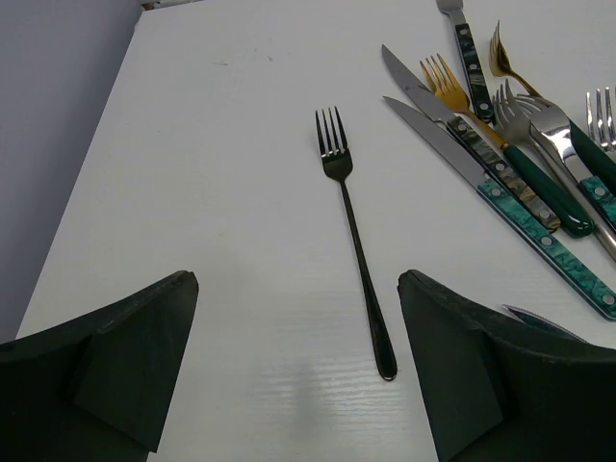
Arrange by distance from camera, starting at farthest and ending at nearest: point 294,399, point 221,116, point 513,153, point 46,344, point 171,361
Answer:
1. point 221,116
2. point 513,153
3. point 294,399
4. point 171,361
5. point 46,344

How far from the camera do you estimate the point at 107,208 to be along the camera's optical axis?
33.0 cm

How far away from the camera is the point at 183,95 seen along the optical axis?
385 mm

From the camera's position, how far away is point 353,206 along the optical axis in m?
0.284

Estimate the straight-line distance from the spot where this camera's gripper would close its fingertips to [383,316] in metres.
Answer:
0.110

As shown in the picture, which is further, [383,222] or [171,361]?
[383,222]

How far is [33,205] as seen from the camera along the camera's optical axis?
13.24 inches

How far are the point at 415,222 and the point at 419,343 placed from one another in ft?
0.503

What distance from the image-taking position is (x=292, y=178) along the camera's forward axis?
30.7 cm

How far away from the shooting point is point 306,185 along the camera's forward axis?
301mm

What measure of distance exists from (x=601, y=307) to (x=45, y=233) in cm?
43.7

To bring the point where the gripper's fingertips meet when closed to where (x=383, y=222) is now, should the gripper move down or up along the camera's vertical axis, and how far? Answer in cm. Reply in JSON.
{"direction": "up", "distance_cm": 2.6}

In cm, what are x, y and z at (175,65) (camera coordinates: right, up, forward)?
(-14.9, 18.8, 41.3)

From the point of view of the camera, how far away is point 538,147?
0.270 metres

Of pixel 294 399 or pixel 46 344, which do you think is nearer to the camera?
pixel 46 344

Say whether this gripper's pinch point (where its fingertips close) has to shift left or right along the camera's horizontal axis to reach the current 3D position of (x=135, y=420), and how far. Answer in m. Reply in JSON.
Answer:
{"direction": "left", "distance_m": 0.041}

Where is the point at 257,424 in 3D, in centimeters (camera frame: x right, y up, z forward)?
(-3.2, -11.2, 22.3)

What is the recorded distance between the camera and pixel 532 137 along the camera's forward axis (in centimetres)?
27.2

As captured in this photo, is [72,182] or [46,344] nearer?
[46,344]

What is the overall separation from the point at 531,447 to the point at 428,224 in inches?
8.22

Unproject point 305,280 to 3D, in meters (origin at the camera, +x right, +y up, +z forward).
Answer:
(-0.004, -0.031, 0.262)

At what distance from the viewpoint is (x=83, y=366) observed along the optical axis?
7.7 centimetres

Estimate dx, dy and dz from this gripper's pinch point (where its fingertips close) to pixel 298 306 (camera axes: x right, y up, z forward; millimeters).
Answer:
(-2, -31, 105)

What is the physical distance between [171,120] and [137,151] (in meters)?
0.045

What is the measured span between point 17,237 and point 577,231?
42.9cm

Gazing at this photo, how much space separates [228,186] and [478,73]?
230 millimetres

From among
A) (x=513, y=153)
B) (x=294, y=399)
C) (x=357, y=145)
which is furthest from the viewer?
(x=357, y=145)
